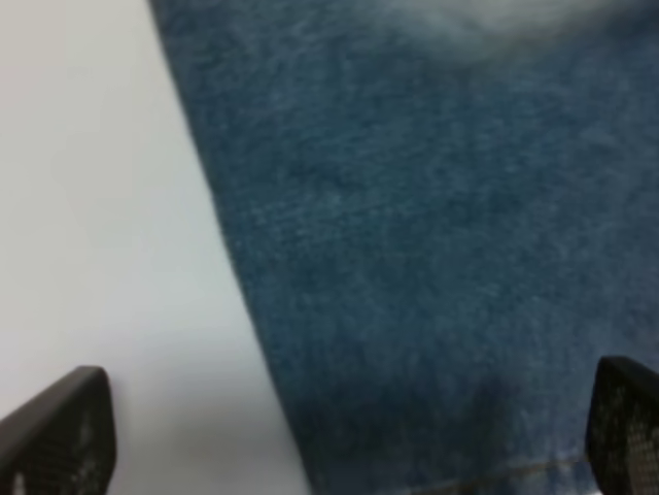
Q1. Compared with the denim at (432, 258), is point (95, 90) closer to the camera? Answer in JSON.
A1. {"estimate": true}

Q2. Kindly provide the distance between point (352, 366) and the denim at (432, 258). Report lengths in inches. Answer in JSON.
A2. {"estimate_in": 1.3}

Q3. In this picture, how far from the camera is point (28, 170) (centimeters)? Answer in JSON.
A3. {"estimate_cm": 12.1}

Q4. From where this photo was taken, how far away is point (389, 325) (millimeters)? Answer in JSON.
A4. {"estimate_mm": 147}

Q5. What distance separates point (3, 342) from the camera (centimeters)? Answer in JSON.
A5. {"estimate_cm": 13.0}

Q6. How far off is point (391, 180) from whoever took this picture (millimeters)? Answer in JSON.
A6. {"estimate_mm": 136}

